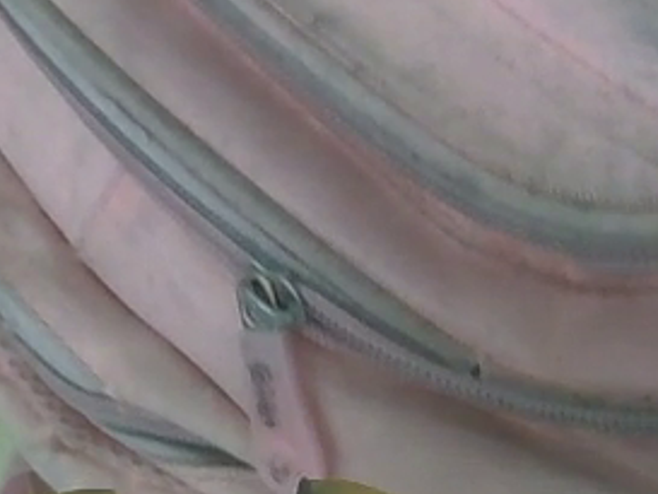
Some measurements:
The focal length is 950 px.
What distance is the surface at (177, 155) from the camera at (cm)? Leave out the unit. 18.2
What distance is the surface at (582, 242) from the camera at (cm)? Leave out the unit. 15.2
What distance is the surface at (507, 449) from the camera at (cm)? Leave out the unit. 15.7
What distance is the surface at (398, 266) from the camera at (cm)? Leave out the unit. 16.1
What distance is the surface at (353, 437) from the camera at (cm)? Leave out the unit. 16.6
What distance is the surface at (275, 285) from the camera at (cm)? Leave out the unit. 16.8
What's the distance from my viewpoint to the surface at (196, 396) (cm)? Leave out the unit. 17.8
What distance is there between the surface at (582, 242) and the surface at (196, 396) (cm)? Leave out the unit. 7.4
